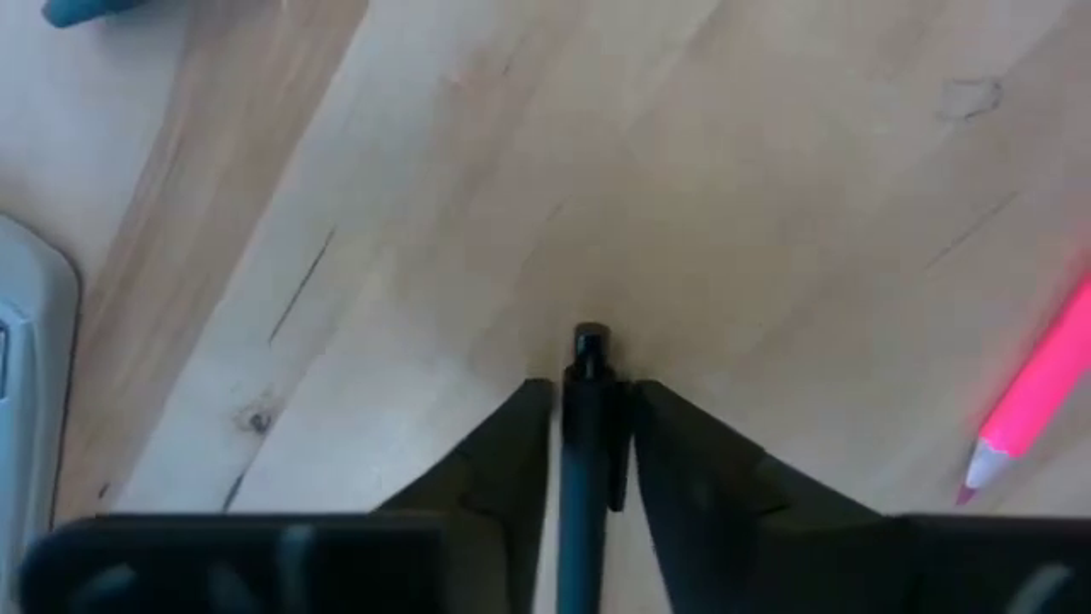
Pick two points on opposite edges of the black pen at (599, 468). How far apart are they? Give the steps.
Real size ≈ 1.4 cm
Endpoints: (561, 467), (626, 469)
Size in pixels = sqrt((626 - 561)^2 + (469 - 467)^2) = 65 px
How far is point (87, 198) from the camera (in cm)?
10.0
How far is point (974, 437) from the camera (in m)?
0.121
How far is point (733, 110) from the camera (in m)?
0.094
